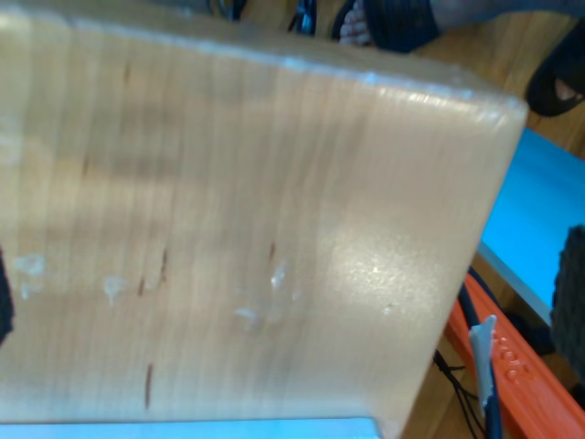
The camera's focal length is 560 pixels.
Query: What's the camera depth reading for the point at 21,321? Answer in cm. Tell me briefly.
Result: The camera depth at the point at 21,321 is 14.7cm.
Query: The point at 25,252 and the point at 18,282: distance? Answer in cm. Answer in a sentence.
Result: The segment joining the point at 25,252 and the point at 18,282 has a length of 0.9cm.
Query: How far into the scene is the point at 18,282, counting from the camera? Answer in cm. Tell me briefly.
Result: The point at 18,282 lies at roughly 14.2cm from the camera.
